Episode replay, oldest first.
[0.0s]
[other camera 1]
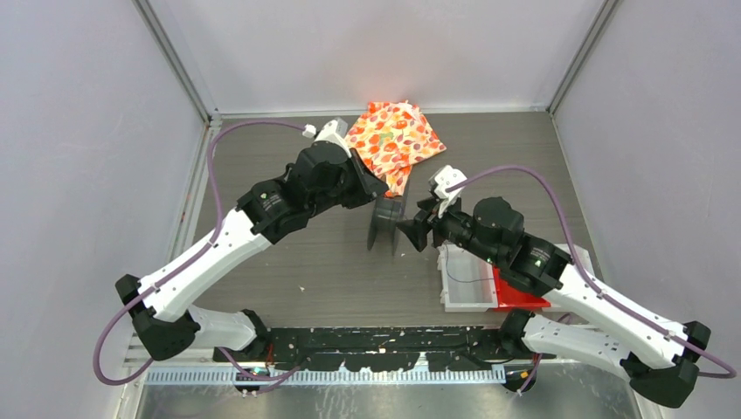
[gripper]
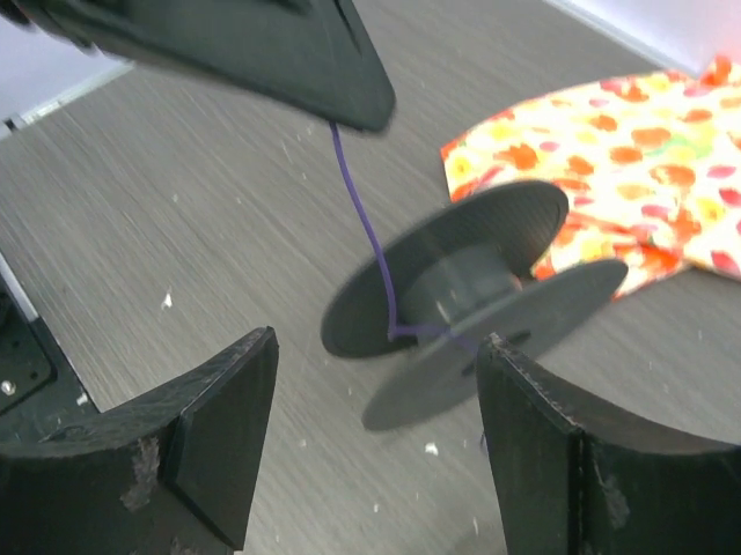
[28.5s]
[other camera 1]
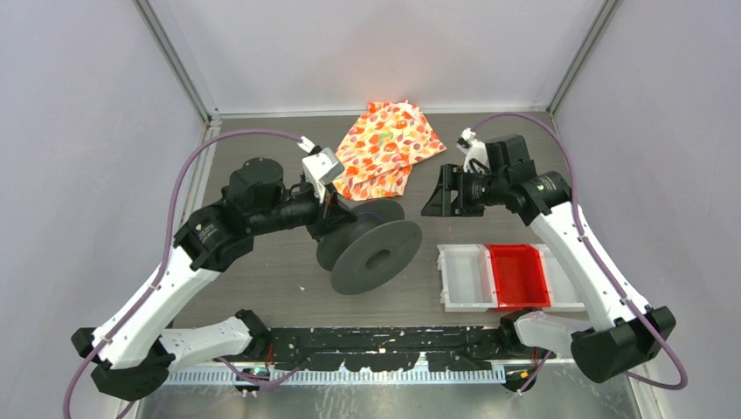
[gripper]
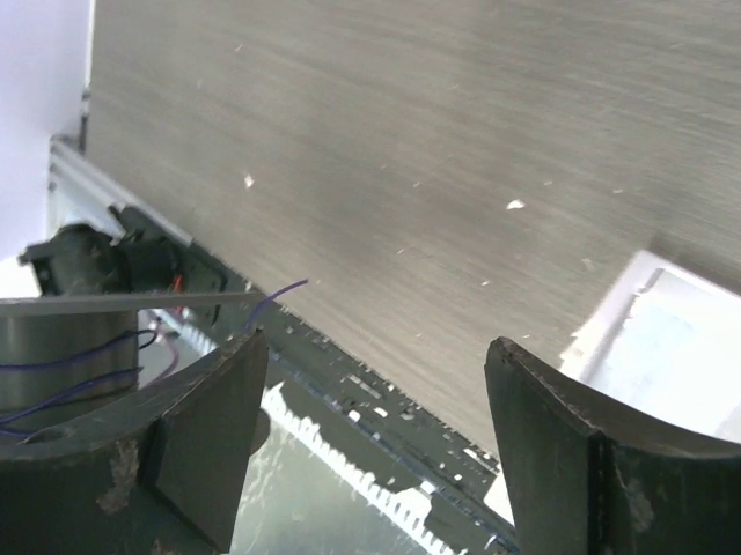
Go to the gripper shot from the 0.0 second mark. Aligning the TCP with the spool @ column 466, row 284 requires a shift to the right.
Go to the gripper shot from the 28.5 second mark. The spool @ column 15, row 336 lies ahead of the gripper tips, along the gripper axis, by 1.0in.
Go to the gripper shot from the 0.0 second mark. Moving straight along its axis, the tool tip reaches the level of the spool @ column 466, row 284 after 4.7in.
